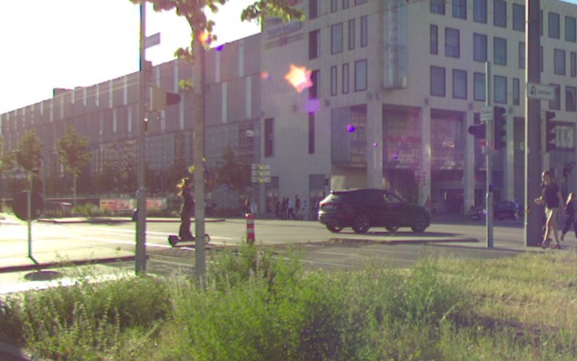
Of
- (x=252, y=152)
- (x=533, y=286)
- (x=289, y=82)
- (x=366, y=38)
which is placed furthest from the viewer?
(x=252, y=152)

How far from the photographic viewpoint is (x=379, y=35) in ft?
196

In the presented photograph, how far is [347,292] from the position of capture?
9427 millimetres

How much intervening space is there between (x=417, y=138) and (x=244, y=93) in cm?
2014

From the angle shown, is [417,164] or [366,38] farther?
[417,164]

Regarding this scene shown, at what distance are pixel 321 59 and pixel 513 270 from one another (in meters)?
55.1

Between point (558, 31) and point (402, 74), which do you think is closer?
point (402, 74)

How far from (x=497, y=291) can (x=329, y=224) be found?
17.5 m

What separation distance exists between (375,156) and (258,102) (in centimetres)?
1916

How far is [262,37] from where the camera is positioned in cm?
7386

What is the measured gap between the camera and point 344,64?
6273 centimetres

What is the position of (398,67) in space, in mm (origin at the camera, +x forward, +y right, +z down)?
(58501, 8752, -8760)

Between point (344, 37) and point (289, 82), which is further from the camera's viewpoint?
point (289, 82)

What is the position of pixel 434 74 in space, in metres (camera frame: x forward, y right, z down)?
(62.62, 12.57, -8.88)

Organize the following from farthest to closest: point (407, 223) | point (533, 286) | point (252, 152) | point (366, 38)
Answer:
point (252, 152), point (366, 38), point (407, 223), point (533, 286)

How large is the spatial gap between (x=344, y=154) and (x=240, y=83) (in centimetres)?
1952

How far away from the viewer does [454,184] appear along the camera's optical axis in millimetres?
71403

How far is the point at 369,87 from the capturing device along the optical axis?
59.7 meters

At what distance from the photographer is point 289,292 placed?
9.38 meters

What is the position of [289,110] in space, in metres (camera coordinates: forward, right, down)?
(69.55, 0.38, -6.32)

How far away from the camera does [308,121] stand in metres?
67.2

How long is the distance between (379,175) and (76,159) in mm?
22045

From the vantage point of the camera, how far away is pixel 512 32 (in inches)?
2654
